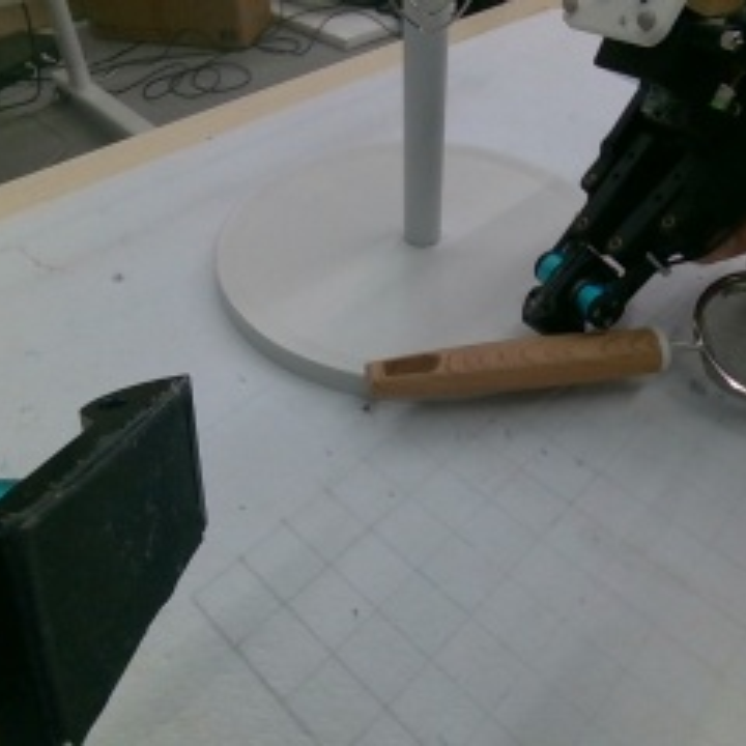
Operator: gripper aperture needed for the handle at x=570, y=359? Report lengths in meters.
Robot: Looks like 0.020 meters.
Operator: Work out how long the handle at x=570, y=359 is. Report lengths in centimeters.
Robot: Maybe 12.2 centimeters.
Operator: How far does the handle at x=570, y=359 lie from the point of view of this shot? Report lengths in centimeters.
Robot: Estimated at 27.0 centimeters.
